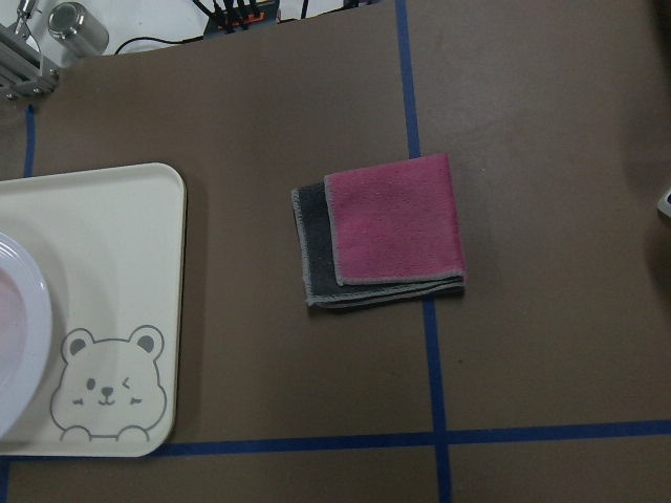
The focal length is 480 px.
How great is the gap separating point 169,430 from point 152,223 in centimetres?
18.5

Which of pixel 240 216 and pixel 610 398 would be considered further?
pixel 240 216

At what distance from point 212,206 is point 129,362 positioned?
0.155m

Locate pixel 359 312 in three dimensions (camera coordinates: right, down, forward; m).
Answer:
(0.020, 0.053, 0.409)

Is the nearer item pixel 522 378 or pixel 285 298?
pixel 522 378

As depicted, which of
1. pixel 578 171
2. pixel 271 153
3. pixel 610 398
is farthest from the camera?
pixel 271 153

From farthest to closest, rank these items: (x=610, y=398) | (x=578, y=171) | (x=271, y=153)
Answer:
(x=271, y=153) → (x=578, y=171) → (x=610, y=398)

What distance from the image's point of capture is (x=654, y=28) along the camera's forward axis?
0.424 m

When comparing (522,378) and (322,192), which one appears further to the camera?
(322,192)

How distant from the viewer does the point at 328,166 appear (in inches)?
17.40

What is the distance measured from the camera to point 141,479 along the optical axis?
397mm

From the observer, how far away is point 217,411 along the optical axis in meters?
0.407

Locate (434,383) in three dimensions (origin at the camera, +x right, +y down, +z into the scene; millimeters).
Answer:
(79, 107, 389)

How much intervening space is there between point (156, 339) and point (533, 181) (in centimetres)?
35.3

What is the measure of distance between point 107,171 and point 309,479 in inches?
13.37

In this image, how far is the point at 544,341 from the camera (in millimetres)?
384

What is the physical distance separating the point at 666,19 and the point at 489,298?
297 mm

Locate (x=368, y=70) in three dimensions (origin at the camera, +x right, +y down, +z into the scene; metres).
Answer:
(0.031, -0.169, 0.457)

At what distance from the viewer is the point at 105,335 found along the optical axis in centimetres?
43.2

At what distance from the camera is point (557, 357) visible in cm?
38.0

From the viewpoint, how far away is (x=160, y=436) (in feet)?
1.331

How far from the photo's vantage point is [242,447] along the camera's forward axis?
1.304 feet

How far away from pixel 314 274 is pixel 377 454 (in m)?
0.154
